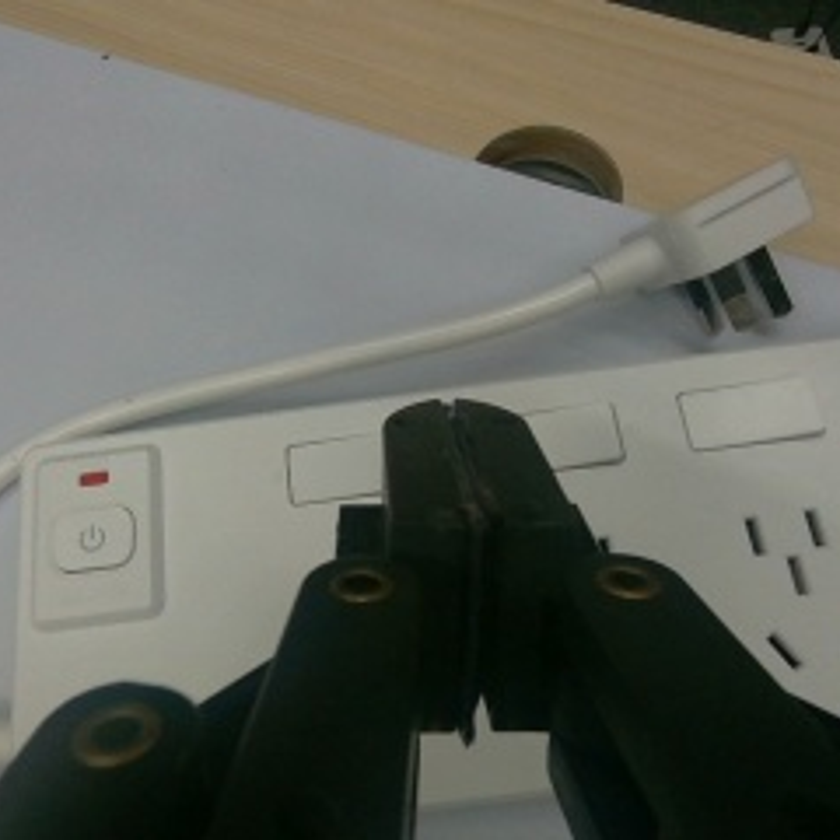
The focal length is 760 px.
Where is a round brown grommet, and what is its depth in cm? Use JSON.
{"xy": [551, 155], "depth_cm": 25.0}
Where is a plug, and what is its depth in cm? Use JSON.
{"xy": [722, 246], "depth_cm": 17.3}
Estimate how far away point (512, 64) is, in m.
0.263
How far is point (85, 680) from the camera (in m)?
0.157
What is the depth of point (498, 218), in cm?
21.7
